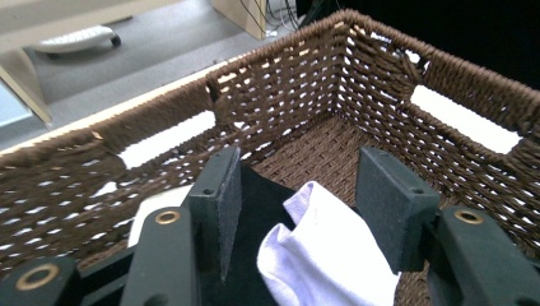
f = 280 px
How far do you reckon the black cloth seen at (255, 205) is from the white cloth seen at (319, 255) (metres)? 0.065
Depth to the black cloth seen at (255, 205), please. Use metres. 0.214
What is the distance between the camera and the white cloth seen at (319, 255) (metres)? 0.168
